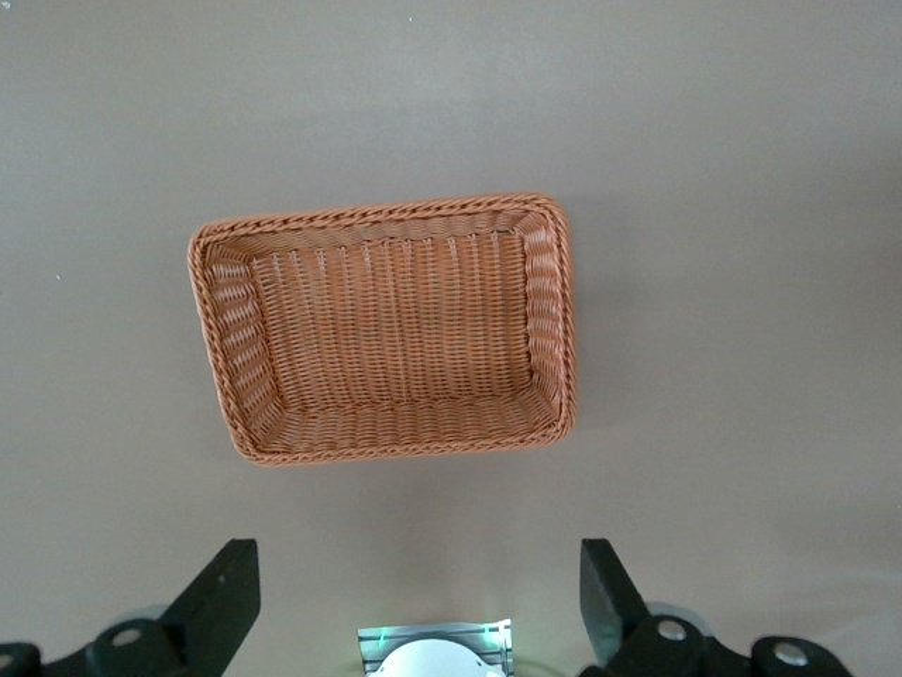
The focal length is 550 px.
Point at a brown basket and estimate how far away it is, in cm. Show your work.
Position in the image: (381, 330)
Opposite edges: (207, 346), (571, 315)
Apparent span = sqrt((571 - 207)^2 + (346 - 315)^2) = 365 px
True span ≈ 33.8 cm
Depth = focal length * true span / apparent span = 550 * 33.8 / 365 = 50.9 cm
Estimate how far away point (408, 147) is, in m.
0.52
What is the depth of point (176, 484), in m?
0.62
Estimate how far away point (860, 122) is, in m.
0.51
